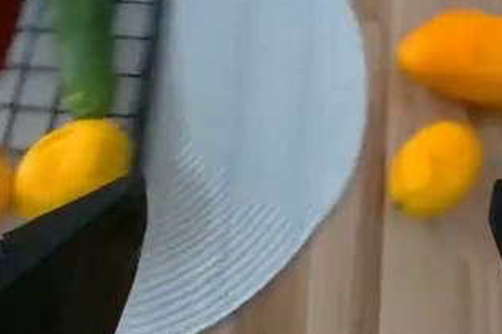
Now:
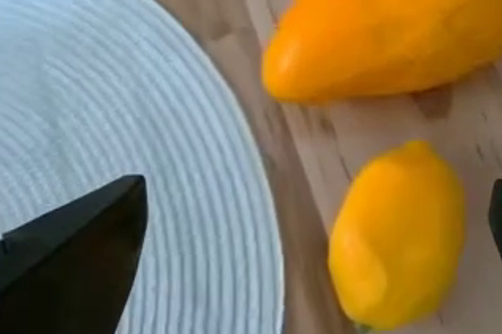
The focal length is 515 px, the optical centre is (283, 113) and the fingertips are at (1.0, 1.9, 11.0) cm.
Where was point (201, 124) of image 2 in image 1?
[340, 63]
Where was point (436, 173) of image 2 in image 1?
[474, 144]
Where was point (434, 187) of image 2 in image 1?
[471, 150]
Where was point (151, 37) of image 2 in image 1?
out of view
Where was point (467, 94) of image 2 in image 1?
[498, 121]
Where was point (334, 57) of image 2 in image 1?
[447, 58]
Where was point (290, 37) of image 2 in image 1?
[423, 36]
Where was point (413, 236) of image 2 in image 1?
[451, 167]
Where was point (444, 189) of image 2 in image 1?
[477, 150]
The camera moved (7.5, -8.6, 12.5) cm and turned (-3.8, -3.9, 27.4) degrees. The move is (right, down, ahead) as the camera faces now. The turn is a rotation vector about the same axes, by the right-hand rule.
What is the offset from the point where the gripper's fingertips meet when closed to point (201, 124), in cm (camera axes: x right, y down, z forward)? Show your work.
Match in image 1: (340, 63)
Lens distortion: small
With the camera's turn undone = (340, 63) rotated by (3.8, 3.9, -27.4) degrees = (337, 0)
Shift in x = 337 − 201 = 136 px
Pixels from centre = 337 − 283 = 54 px
Depth = (focal length × move right − pixels from centre × move ahead) ÷ shift = (515 × 7.5 − 54 × 12.5) ÷ 136 = (3862.5 − 675) ÷ 136 = 3187.5 ÷ 136 = 23.4 cm
Right of the camera = (x − centre x) × depth ÷ focal length = (201 − 283) × 23.4 ÷ 515 = -3.7 cm
Down from the camera = (y − centre y) × depth ÷ focal length = (124 − 113) × 23.4 ÷ 515 = 0.5 cm
From the fingertips = (right, down, depth) − fingertips = (-3.7, 0.5, 23.4) − (1.0, 1.9, 11.0) = (-4.7, -1.4, 12.4) cm
Is that point where the fingertips would close? no
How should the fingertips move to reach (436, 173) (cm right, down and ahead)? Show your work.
Match in image 1: (474, 144)
Lens distortion: small
With the camera's turn undone = (474, 144) rotated by (3.8, 3.9, -27.4) degrees = (499, 9)
Shift in y = 9 − 173 = -164 px
Pixels from centre = 9 − 113 = -104 px
Depth = (focal length × move down − pixels from centre × move ahead) ÷ shift = (515 × (-8.6) − (-104) × 12.5) ÷ (-164) = (-4429 − (-1300)) ÷ (-164) = -3129 ÷ (-164) = 19.1 cm
Right of the camera = (x − centre x) × depth ÷ focal length = (436 − 283) × 19.1 ÷ 515 = 5.7 cm
Down from the camera = (y − centre y) × depth ÷ focal length = (173 − 113) × 19.1 ÷ 515 = 2.2 cm
From the fingertips = (right, down, depth) − fingertips = (5.7, 2.2, 19.1) − (1.0, 1.9, 11.0) = (4.7, 0.3, 8.1) cm
Is that point where the fingertips would close? no
